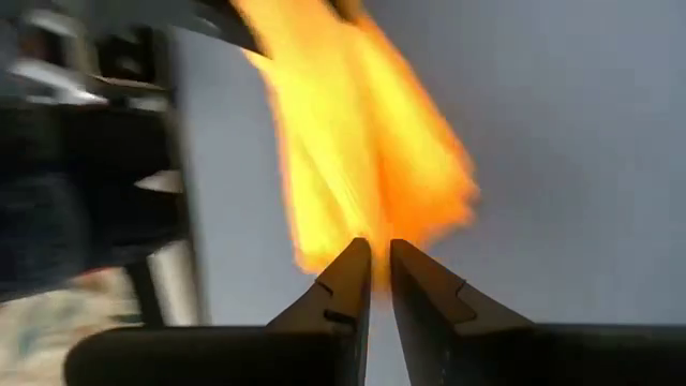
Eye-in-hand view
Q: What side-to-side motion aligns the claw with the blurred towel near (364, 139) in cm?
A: Left: 0.4 cm
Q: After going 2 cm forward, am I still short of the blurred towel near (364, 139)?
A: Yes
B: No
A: A
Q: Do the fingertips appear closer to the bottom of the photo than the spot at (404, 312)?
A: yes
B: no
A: B
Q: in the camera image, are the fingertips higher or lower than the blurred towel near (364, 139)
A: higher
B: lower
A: B
